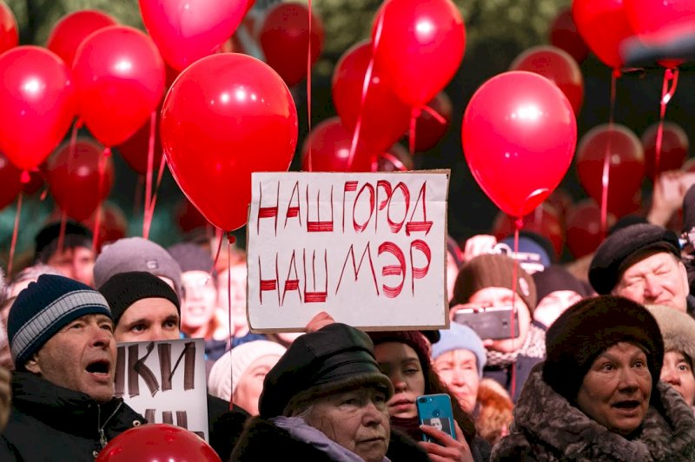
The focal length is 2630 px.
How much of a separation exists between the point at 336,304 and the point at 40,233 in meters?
6.39

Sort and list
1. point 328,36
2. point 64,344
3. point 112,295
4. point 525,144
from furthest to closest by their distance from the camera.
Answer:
1. point 328,36
2. point 525,144
3. point 112,295
4. point 64,344

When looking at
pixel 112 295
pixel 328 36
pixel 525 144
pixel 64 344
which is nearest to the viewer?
pixel 64 344

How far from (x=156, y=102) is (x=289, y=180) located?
4.80m

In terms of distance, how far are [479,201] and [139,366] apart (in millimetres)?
13009

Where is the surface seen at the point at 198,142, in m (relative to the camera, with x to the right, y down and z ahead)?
(-0.48, -0.29, 8.53)

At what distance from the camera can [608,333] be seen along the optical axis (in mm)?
7023

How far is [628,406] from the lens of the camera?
7.01 m

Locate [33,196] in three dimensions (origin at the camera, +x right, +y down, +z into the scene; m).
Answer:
(-2.26, -0.25, 18.92)

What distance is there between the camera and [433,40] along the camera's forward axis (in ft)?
39.8

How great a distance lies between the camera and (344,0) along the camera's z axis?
21.5 m

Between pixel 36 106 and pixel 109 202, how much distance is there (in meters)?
6.65

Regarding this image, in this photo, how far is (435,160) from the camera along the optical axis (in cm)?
2067

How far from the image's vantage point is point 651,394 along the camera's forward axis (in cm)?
728

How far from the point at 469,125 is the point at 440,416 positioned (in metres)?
3.95

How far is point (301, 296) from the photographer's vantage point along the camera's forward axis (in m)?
7.46

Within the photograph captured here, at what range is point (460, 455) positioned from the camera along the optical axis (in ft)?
22.6

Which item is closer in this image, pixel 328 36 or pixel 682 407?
pixel 682 407

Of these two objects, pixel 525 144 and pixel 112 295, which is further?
pixel 525 144

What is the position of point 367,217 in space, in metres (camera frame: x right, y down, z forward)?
(0.06, -0.04, 7.68)

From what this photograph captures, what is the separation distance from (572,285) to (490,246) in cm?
109

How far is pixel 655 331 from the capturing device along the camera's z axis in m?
7.18

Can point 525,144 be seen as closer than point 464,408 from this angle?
No
